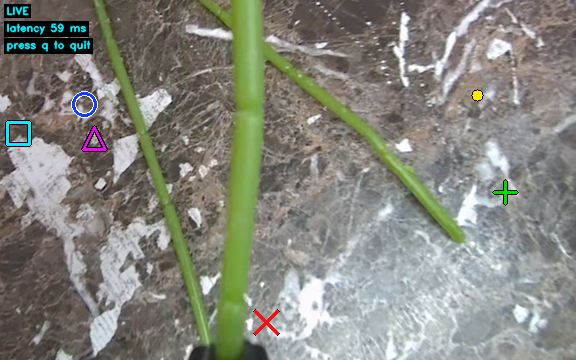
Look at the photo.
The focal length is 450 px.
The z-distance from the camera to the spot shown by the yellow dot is 25 cm.
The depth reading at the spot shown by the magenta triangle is 21 cm.
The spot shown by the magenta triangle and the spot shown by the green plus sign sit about 21 cm from each other.
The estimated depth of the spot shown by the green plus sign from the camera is 24 cm.
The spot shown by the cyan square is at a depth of 21 cm.
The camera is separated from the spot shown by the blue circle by 21 cm.
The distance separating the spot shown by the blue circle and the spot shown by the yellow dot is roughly 20 cm.
